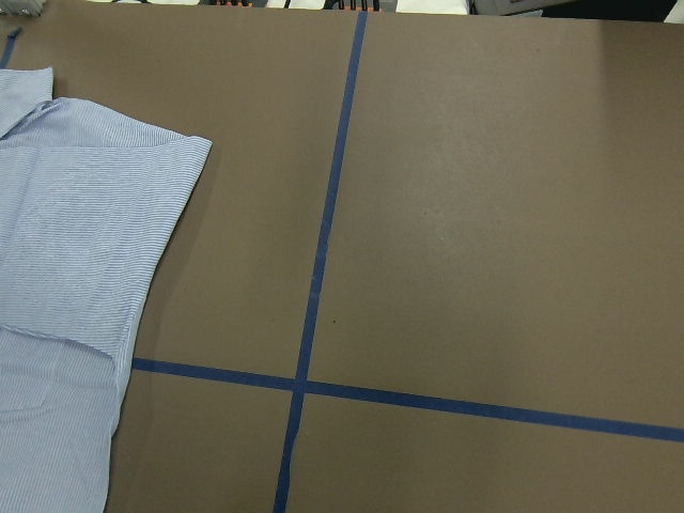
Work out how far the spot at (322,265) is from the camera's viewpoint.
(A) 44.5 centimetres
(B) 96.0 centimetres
(A)
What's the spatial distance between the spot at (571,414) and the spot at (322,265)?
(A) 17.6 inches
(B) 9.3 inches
(B)
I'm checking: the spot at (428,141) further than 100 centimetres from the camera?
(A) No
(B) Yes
(A)
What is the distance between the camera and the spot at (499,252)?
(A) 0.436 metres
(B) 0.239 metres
(A)
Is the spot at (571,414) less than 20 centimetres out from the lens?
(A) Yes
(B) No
(B)
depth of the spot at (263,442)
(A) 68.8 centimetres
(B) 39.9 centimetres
(B)
